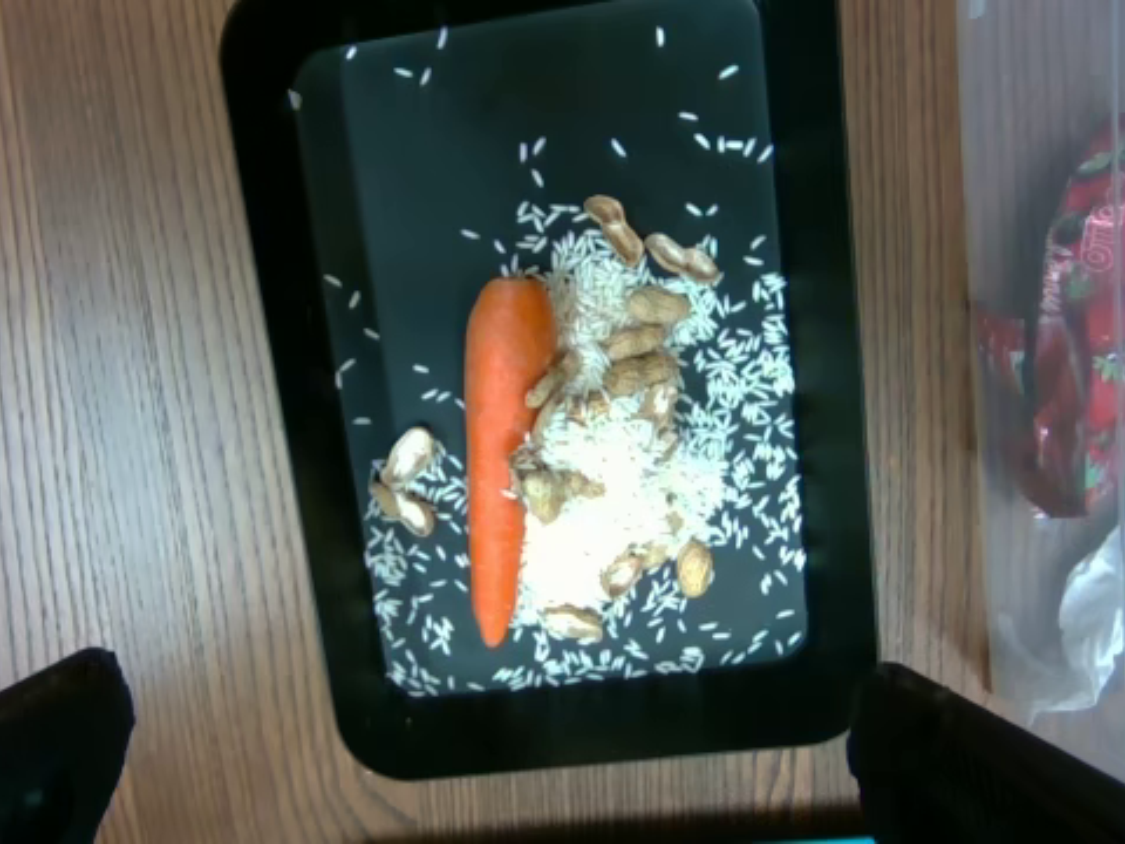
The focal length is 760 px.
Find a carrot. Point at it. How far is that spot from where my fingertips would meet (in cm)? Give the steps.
Where the fingertips would meet: at (485, 695), depth ≈ 9.5 cm
Carrot: at (514, 327), depth ≈ 25.5 cm
Ahead = object depth - fingertip depth = 25.5 - 9.5 = 16.0 cm
Right of the fingertips ≈ 0.8 cm
Down from the fingertips ≈ -6.7 cm
Straight-line distance = √(ahead² + right² + down²) = √(16.0² + 0.8² + (-6.7)²) = 17.4 cm
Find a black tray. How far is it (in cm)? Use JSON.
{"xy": [774, 704], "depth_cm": 29.5}
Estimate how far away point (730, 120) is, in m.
0.26
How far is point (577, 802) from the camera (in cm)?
31.2
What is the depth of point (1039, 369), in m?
0.25
